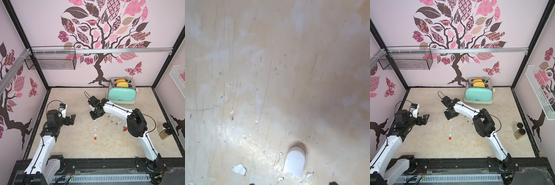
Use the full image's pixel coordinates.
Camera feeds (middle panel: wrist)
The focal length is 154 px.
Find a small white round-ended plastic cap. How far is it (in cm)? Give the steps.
Position in the image: (295, 161)
Edges: (291, 174), (299, 147)
Size in pixels = √((299 − 291)² + (174 − 147)²) = 28 px
True size ≈ 2.4 cm
Distance = focal length × true size ÷ size in pixels = 154 × 2.4 ÷ 28 = 13.2 cm
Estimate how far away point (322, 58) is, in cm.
12.0
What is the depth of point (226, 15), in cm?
12.3
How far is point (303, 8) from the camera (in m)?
0.116
